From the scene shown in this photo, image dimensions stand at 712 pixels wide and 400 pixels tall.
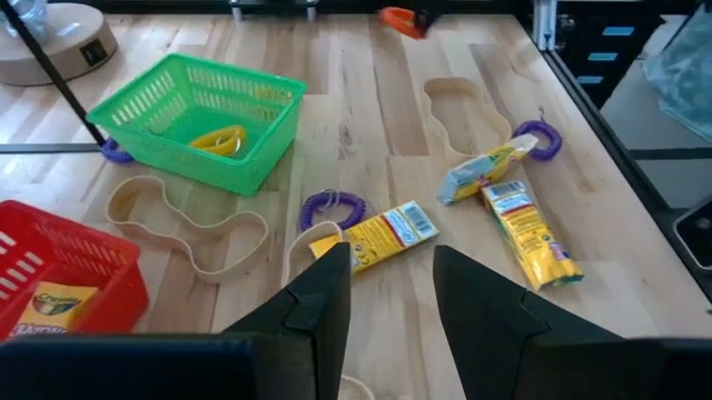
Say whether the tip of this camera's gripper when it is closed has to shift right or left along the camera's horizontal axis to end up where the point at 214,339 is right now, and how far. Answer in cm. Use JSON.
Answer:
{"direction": "left", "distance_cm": 2.4}

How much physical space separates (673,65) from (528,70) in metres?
2.13

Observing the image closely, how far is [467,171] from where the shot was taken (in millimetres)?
292

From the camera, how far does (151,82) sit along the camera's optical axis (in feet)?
1.11

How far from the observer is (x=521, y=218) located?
281mm

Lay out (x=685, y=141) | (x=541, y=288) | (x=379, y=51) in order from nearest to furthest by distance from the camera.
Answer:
1. (x=541, y=288)
2. (x=379, y=51)
3. (x=685, y=141)

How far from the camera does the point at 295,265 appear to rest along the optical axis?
27.3 centimetres

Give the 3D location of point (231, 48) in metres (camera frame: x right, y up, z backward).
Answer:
(-0.167, 0.205, -0.474)

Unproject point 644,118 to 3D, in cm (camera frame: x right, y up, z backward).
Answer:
(146.0, 43.2, -181.7)

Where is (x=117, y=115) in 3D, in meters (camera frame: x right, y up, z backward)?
(-0.212, 0.077, -0.314)

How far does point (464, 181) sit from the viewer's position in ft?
0.95

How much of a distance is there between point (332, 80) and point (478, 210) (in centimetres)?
23.6

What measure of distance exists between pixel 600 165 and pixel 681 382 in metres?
0.38

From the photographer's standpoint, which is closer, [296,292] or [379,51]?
[296,292]

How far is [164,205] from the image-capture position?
30.9cm

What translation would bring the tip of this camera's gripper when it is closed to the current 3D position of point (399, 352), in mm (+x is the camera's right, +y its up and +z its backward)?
(17, -80, -128)

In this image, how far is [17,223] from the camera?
0.24 meters

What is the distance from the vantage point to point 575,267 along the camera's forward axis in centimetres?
25.5

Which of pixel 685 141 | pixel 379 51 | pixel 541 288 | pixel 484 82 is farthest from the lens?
pixel 685 141

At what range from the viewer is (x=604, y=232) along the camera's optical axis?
0.30 meters

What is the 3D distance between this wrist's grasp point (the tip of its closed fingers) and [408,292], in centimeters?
16.4

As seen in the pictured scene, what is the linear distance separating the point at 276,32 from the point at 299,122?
7.97 inches

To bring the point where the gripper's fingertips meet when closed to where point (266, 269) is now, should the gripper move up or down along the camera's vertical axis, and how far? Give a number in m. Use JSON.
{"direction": "down", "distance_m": 0.031}

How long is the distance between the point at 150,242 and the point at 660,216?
0.43m

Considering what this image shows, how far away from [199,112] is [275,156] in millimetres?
123

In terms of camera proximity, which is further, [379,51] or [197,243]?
[379,51]

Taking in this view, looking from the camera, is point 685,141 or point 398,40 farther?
point 685,141
